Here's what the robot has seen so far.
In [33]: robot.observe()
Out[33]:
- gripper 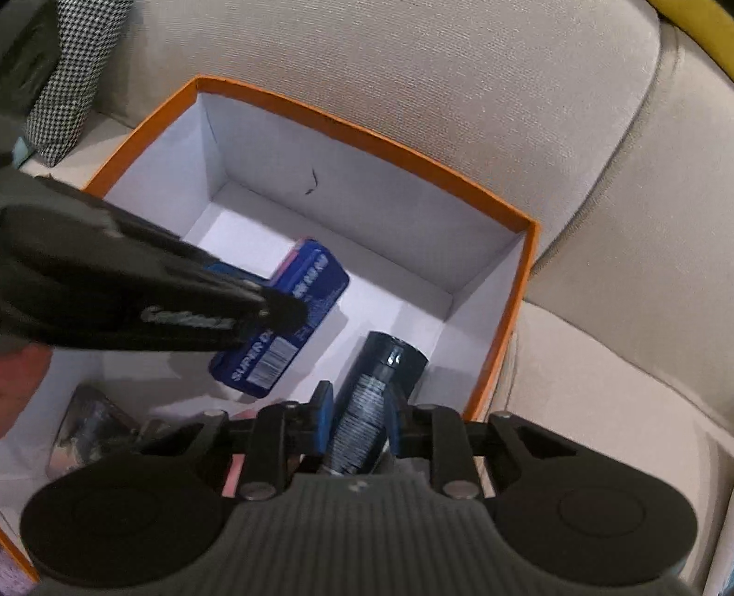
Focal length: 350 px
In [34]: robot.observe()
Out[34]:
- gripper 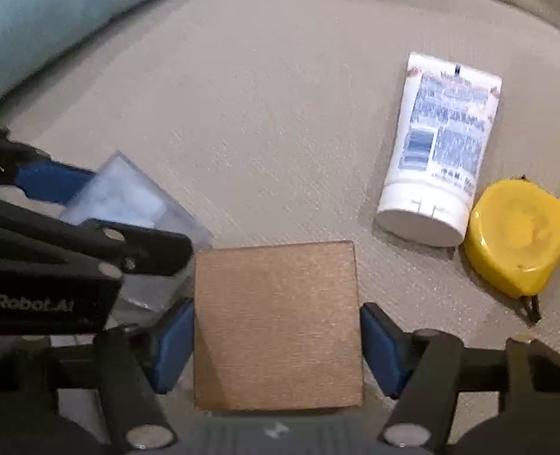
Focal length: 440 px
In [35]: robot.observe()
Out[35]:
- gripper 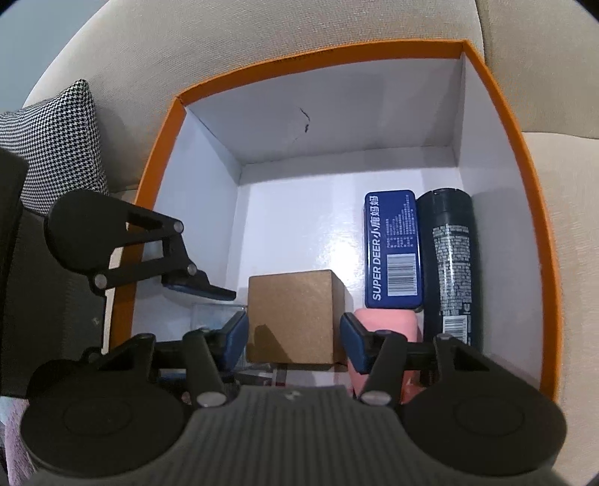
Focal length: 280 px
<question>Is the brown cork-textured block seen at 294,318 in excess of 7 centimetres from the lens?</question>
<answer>yes</answer>
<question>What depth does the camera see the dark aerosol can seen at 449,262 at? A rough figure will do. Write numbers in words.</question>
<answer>eighteen centimetres</answer>
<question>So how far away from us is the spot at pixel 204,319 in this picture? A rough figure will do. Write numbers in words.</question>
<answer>twenty-two centimetres</answer>
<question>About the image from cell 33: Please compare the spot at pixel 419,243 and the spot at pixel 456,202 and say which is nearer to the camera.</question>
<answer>the spot at pixel 456,202</answer>
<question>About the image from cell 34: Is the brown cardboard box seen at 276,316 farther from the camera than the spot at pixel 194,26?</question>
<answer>no</answer>
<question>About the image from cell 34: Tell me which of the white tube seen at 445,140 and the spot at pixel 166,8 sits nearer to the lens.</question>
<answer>the white tube seen at 445,140</answer>
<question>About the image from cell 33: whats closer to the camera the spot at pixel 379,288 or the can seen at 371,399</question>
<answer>the can seen at 371,399</answer>
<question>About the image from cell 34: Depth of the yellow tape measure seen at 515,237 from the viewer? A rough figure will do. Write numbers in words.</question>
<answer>seventeen centimetres</answer>
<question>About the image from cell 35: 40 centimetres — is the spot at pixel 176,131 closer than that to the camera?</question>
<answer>yes</answer>
